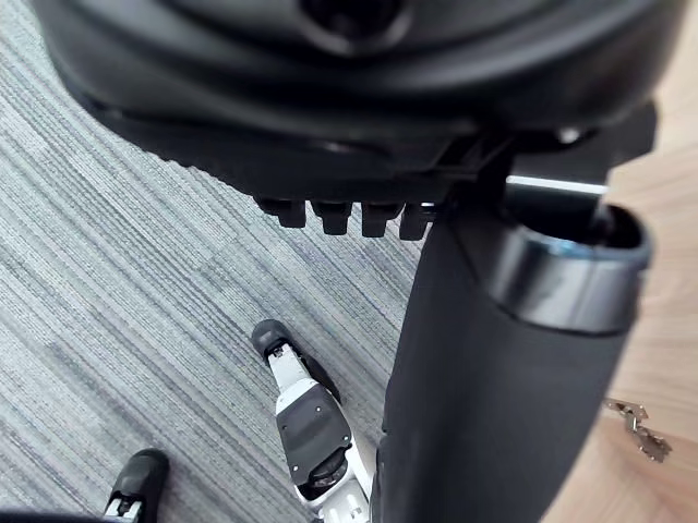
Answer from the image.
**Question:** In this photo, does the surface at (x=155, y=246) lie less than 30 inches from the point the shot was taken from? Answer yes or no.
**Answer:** yes

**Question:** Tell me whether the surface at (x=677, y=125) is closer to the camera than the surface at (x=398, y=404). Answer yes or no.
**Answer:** no

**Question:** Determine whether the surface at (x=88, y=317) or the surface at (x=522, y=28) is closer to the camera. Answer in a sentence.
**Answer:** The nearer one is the surface at (x=522, y=28).

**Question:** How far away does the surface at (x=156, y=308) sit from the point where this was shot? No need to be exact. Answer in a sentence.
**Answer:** It's 20 inches away.

